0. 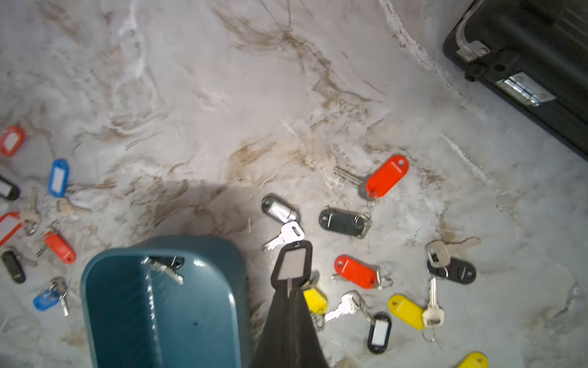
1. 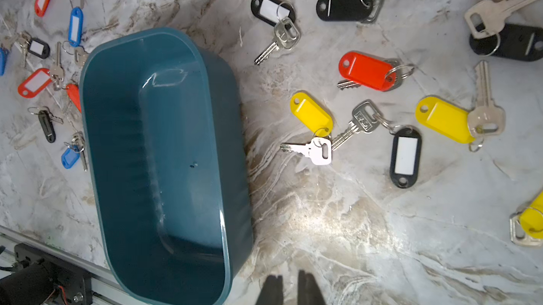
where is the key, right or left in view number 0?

right

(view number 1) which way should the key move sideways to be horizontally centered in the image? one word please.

left

